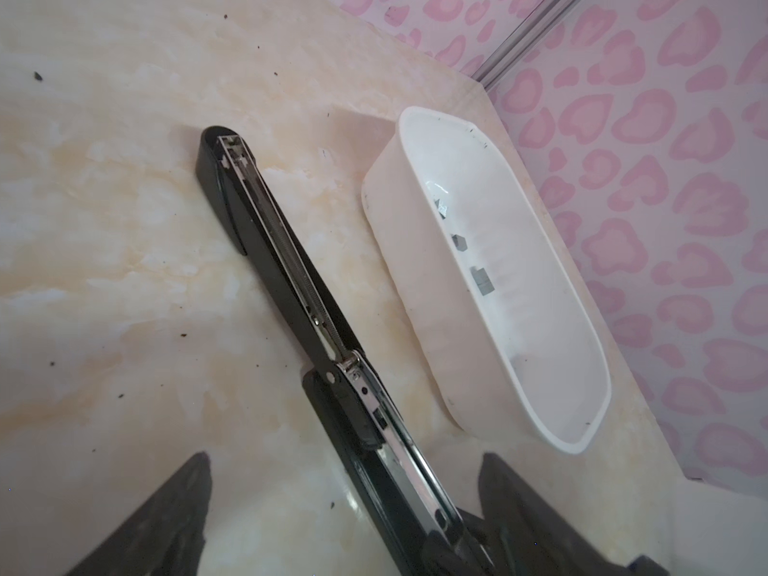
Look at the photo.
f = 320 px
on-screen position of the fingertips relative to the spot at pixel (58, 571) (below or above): above
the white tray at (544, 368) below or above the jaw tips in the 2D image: above
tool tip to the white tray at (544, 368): 28.0 centimeters
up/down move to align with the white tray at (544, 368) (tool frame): down: 11.0 centimeters
